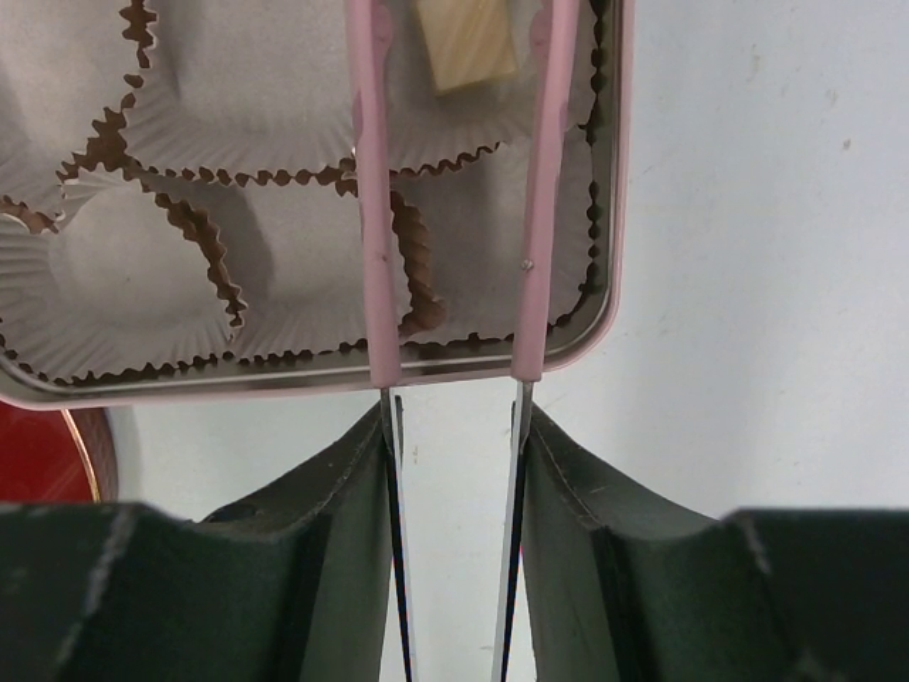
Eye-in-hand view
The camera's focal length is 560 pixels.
How far are the tips of the gripper jaws from the cream chocolate seen at (469, 43)?
a) 32 cm
b) 18 cm
c) 10 cm
c
